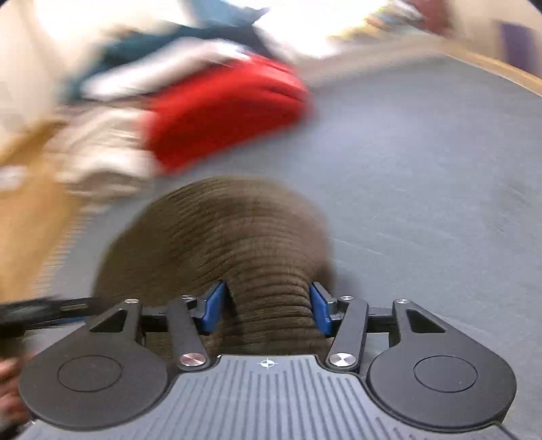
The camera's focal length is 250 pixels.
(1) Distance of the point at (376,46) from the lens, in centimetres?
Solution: Roughly 95.7 centimetres.
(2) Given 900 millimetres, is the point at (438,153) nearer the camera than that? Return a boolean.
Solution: True
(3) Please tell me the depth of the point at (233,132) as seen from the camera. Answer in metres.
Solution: Roughly 0.763 metres.
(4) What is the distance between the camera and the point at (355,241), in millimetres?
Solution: Roughly 381 millimetres.
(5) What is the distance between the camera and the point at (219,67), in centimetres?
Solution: Roughly 77.4 centimetres.
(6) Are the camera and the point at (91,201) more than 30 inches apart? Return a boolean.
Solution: True
